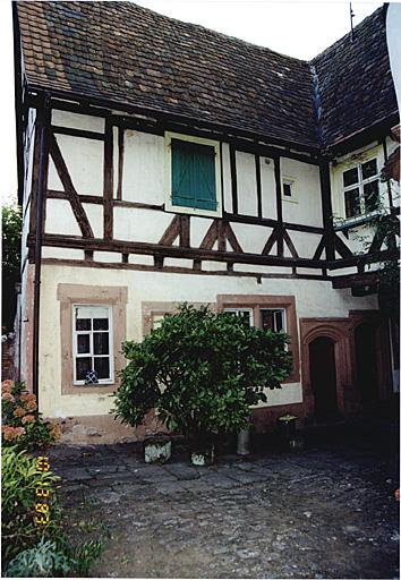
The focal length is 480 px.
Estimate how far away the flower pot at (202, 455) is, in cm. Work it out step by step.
Opposite edges: (190, 461), (214, 453)
Actual size ≈ 35.8 cm
Apparent size = √((214 − 190)² + (461 − 453)²) = 25 px
Depth = focal length × actual size ÷ apparent size = 480 × 35.8 ÷ 25 = 687.4 cm
